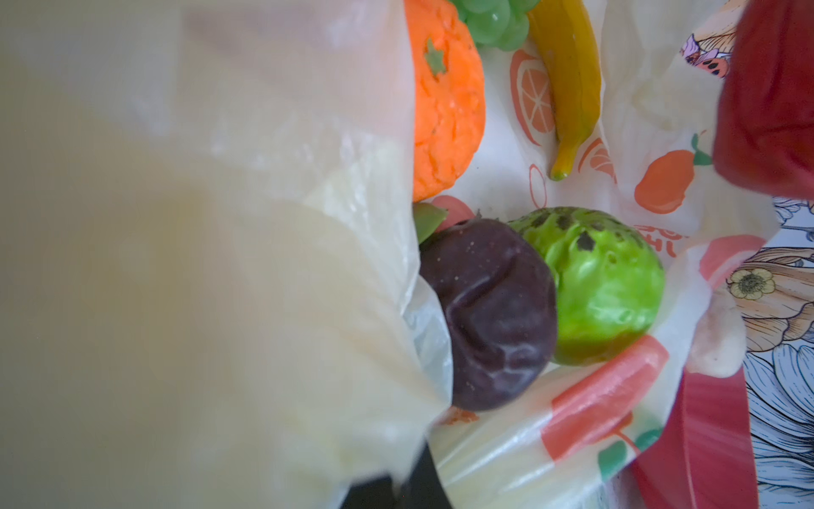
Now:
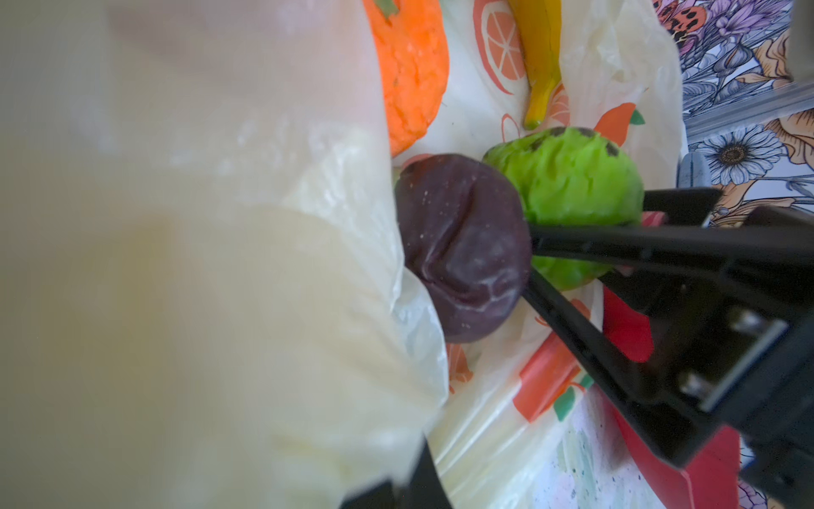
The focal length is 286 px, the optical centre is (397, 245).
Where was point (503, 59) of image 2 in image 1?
[534, 112]
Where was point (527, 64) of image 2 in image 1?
[557, 119]
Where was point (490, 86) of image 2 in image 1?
[521, 138]
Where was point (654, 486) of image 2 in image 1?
out of view
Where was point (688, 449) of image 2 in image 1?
moved
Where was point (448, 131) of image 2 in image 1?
[483, 183]
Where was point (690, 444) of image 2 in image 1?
moved
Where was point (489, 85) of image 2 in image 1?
[521, 138]
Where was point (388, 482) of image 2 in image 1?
moved
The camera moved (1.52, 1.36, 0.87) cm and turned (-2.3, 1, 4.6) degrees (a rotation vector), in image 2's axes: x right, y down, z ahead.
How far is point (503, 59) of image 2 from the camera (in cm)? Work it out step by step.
Same point in image 1: (534, 112)
Lens distortion: small, but non-square pixels can throw off triangulation
Estimated depth: about 19.6 cm
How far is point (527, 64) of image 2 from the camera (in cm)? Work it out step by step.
Same point in image 1: (557, 119)
Lens distortion: small, but non-square pixels can throw off triangulation
Estimated depth: about 20.8 cm
